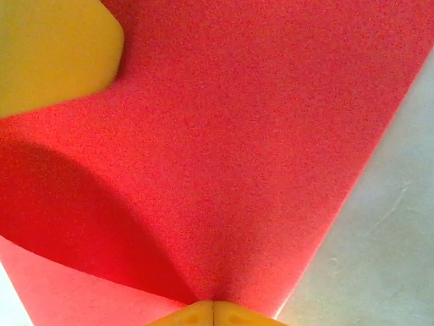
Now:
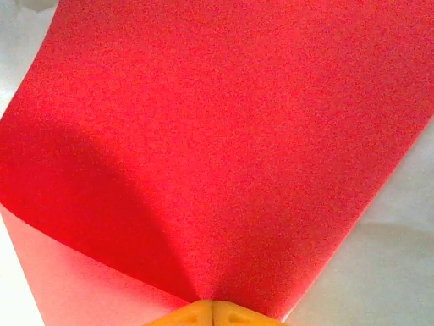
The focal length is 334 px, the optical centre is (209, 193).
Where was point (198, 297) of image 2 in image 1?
moved
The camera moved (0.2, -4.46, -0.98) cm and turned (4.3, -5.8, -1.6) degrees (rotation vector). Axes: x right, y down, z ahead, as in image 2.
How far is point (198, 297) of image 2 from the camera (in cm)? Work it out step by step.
Match in image 1: it moved, so can't triangulate
Depth ≈ 9.3 cm
